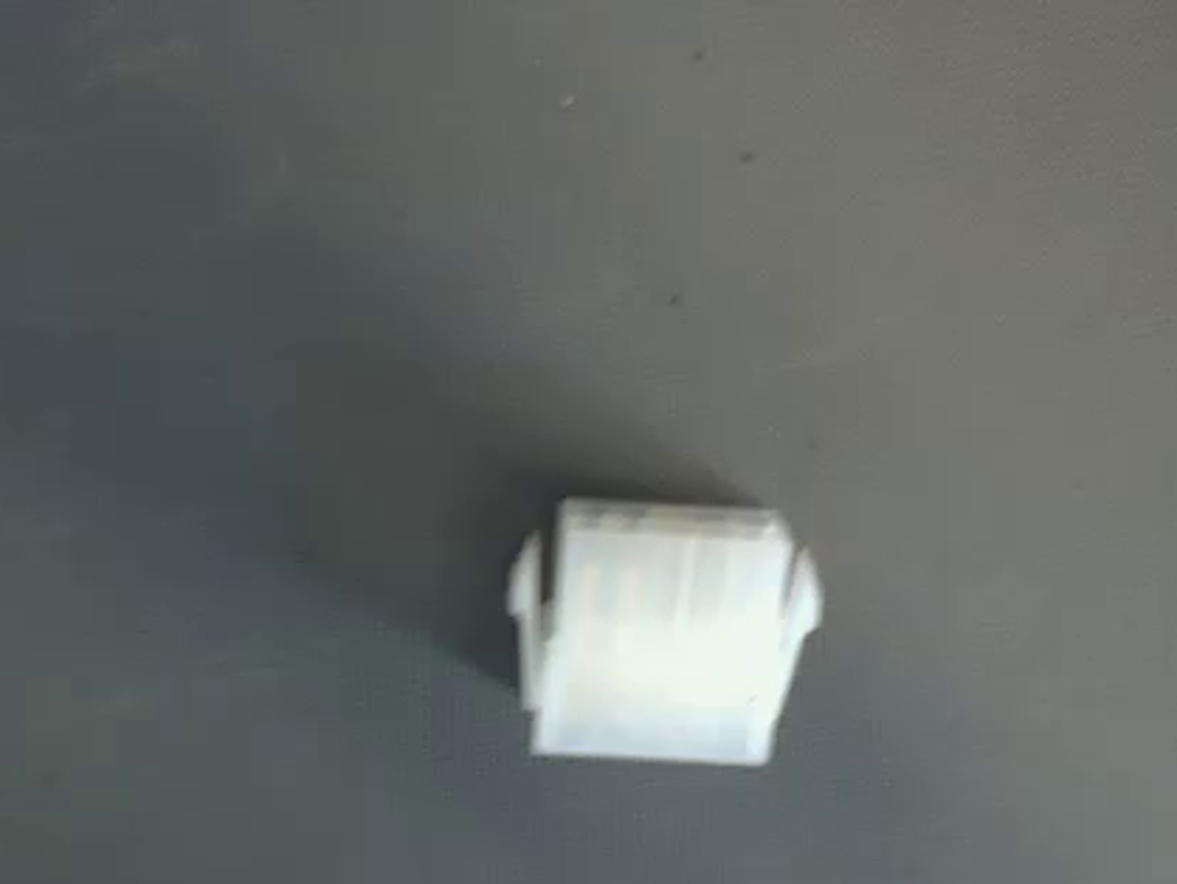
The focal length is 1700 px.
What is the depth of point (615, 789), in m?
0.191
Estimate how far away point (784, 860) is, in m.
0.195
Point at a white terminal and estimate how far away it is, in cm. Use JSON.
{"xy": [660, 646], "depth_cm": 17.1}
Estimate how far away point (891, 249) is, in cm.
16.7
